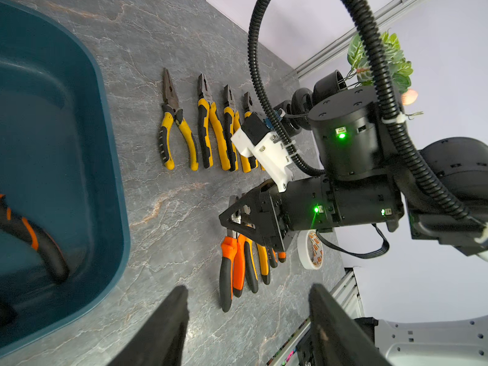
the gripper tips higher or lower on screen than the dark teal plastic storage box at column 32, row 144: Lower
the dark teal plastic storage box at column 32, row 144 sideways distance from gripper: Left 20.9 cm
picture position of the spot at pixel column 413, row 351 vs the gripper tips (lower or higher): Lower
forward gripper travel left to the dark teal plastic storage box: 13.3 cm
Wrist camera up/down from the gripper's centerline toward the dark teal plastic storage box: Up
